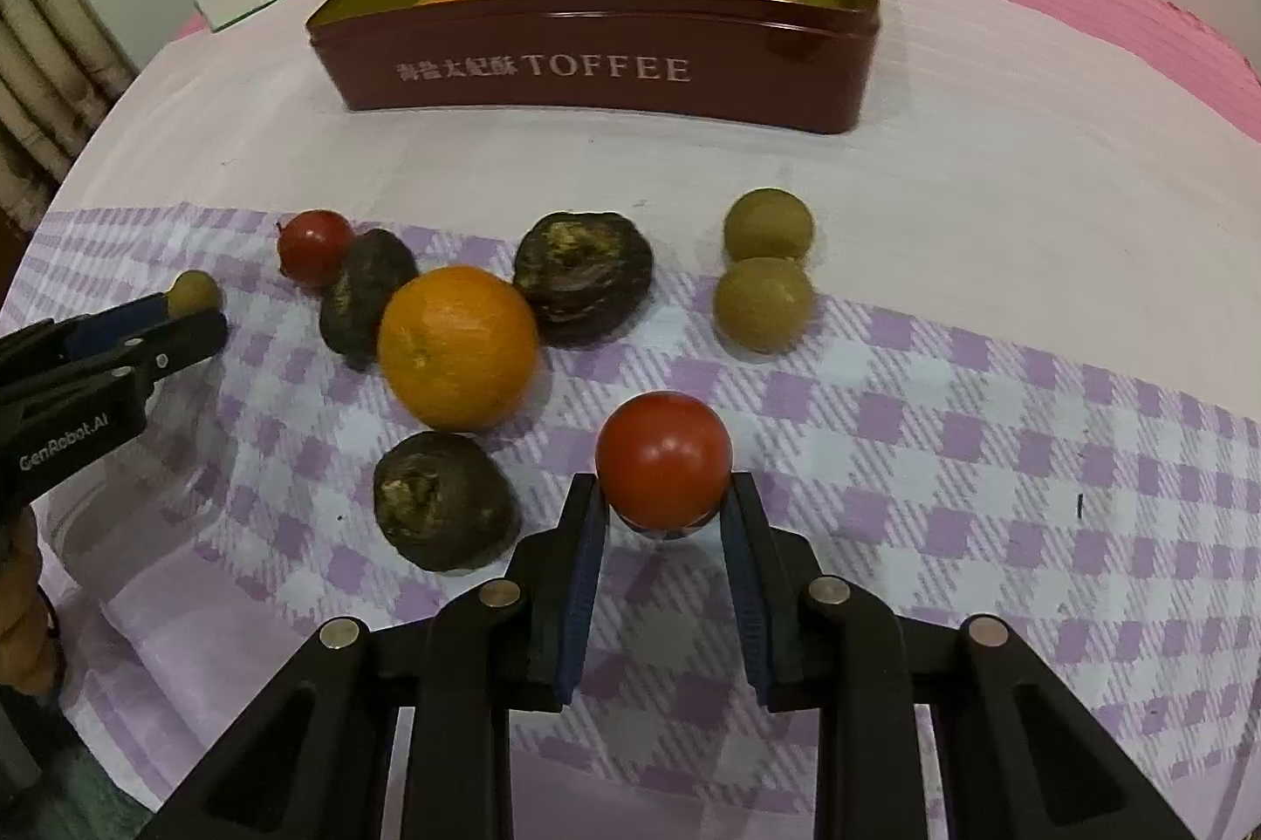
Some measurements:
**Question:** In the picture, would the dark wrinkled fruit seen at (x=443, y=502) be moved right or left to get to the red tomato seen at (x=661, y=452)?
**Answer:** right

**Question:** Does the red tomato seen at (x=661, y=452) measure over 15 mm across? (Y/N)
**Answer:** Y

